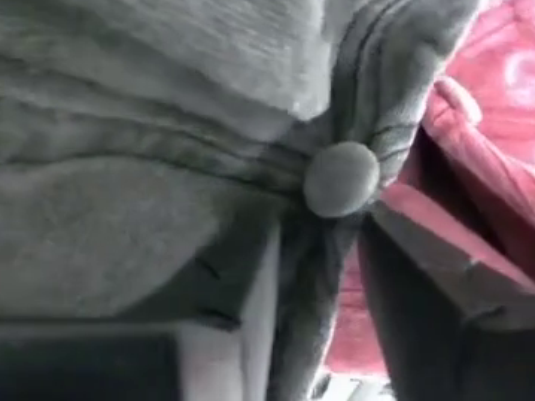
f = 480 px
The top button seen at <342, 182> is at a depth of 4 inches.
